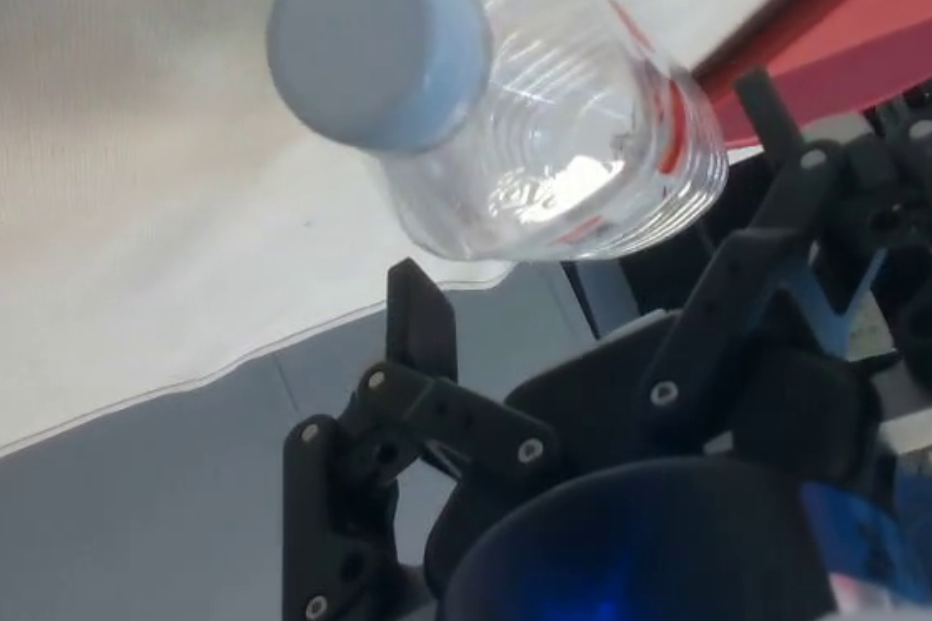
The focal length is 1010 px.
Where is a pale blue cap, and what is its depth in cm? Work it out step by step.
Pixel: (376, 32)
Endpoints: (268, 24), (488, 63)
Span in the image = √((488 - 268)² + (63 - 24)²) = 223 px
Real span ≈ 3.5 cm
Depth = focal length × real span / span in the image = 1010 × 3.5 / 223 = 15.9 cm
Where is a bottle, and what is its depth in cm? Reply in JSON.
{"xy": [528, 129], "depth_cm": 18.8}
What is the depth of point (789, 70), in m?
0.496
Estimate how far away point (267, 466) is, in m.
1.157
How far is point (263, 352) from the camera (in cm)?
64.1
